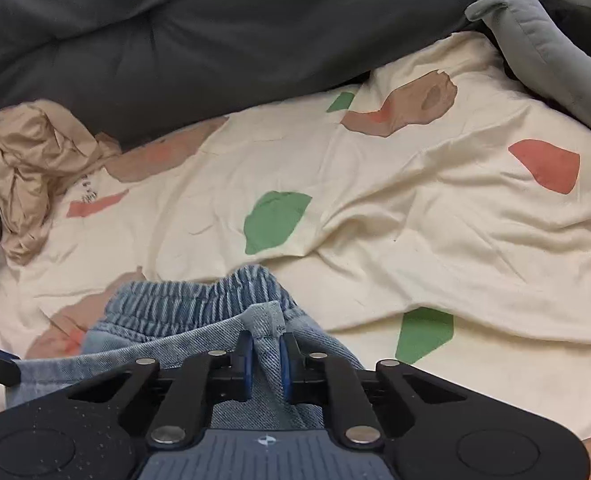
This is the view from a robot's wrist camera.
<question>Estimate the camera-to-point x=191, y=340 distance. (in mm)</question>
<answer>147</answer>
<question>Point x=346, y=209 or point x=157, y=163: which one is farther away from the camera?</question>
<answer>point x=157, y=163</answer>
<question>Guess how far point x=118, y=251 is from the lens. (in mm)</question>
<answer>332</answer>
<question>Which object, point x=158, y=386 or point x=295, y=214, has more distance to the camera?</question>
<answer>point x=295, y=214</answer>
